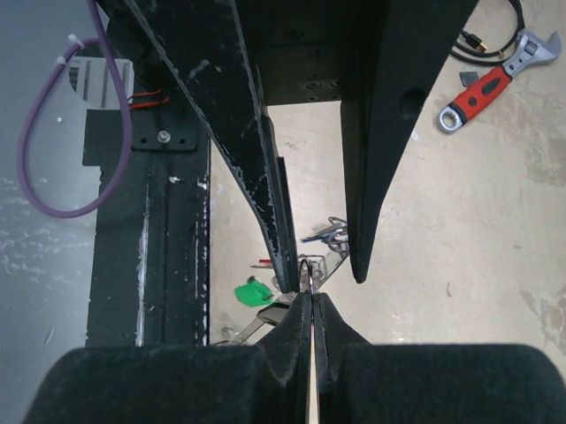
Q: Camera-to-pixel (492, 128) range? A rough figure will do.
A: Looks like 49 cm.
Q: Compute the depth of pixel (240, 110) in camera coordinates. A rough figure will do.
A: Around 10 cm.
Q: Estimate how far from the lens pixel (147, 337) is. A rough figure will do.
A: Roughly 38 cm from the viewpoint.
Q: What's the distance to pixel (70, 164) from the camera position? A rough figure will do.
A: Roughly 42 cm.
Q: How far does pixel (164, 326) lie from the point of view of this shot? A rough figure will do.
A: 39 cm from the camera.
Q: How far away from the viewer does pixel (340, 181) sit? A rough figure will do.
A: Depth: 45 cm.
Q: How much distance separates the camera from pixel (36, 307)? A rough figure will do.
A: The camera is 38 cm from pixel (36, 307).
